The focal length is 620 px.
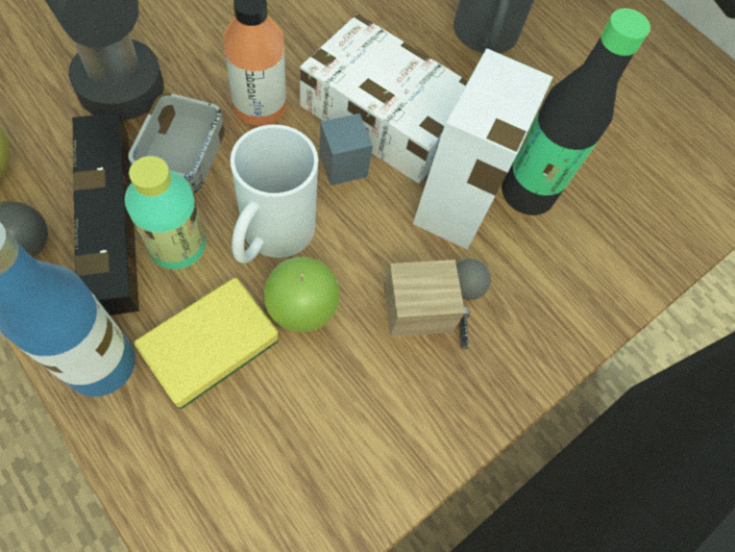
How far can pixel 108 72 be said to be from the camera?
616mm

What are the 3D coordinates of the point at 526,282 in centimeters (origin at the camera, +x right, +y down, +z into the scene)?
(16.0, 0.6, 62.3)

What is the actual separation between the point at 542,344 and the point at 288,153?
300mm

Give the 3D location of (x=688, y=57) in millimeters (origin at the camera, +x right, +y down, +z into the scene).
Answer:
(404, -275, 779)

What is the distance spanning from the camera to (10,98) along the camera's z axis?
0.657m

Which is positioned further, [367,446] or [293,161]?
[293,161]

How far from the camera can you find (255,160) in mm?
567

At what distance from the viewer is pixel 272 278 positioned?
0.542 m

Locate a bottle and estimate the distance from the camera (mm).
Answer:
(573, 118), 526 mm

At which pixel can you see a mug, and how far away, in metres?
(274, 171), 0.596 metres

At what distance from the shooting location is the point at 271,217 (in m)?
0.539

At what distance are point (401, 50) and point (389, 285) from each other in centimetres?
26.1

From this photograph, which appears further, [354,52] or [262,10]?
[354,52]

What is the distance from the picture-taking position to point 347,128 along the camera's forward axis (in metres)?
0.614

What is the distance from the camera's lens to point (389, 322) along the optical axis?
0.584 metres

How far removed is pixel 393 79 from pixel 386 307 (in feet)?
0.773

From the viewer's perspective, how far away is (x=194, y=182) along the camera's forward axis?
0.614 m

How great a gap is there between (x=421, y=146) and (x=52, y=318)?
0.364m

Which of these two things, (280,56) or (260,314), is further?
(280,56)
